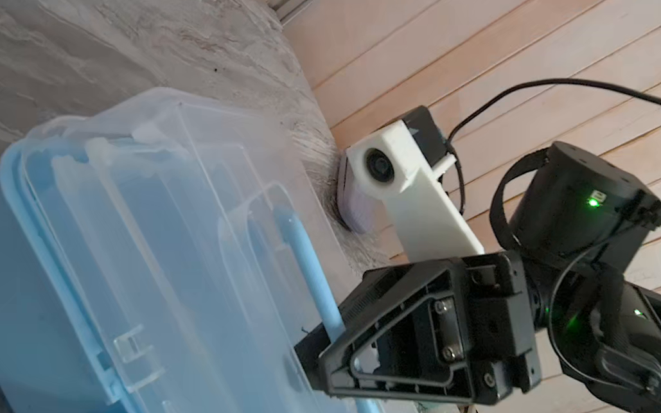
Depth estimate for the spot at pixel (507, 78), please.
0.650 m.
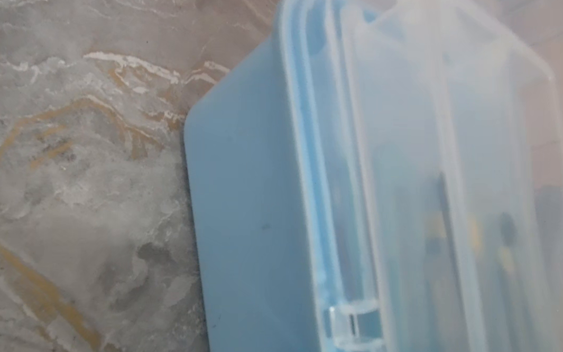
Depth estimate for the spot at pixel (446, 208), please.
0.086 m.
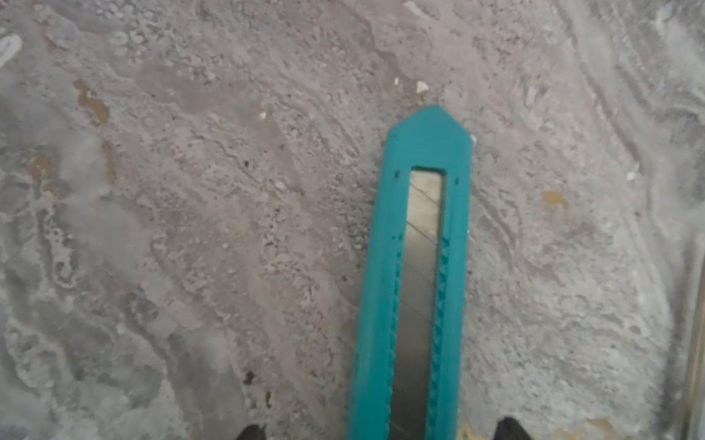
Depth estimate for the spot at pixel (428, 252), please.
0.109 m.
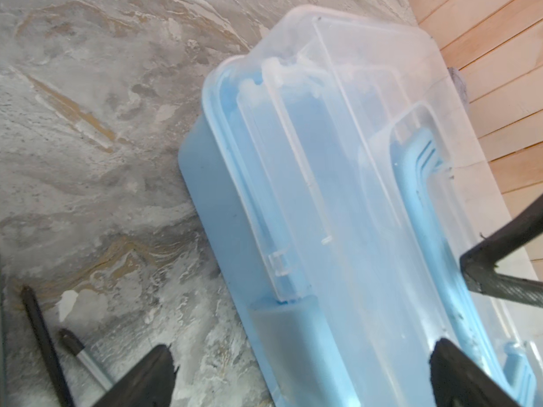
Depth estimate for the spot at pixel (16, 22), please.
0.173 m.
